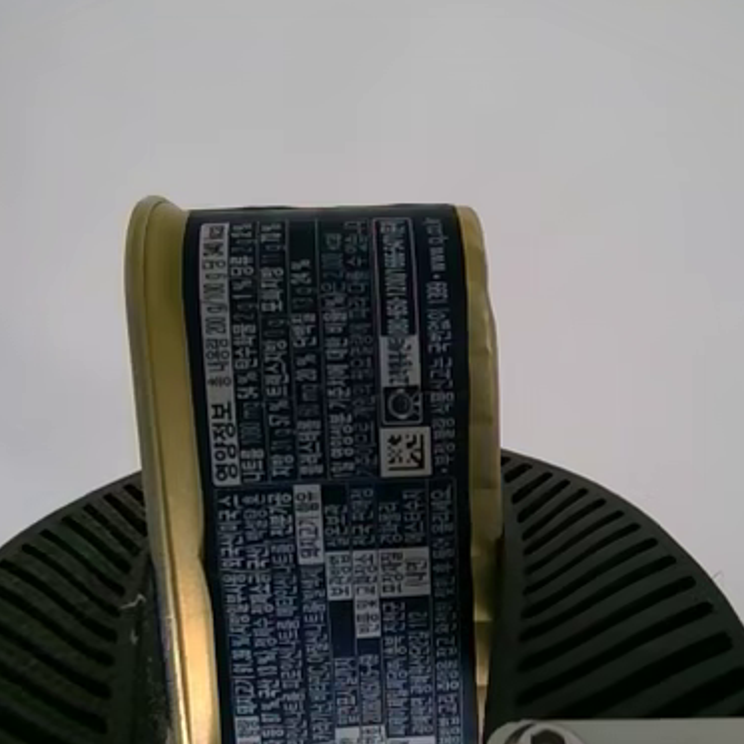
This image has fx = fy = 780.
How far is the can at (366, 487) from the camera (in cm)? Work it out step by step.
Physical size: about 4.7 cm
Opposite edges: (149, 507), (499, 475)
Size in pixels = sqrt((499 - 149)^2 + (507 - 475)^2) = 351 px
Distance from the camera = focal length * physical size / size in pixels = 780 * 4.7 / 351 = 10.4 cm
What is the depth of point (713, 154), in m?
0.539
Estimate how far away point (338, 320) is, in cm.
10.1
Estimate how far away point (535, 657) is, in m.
0.087
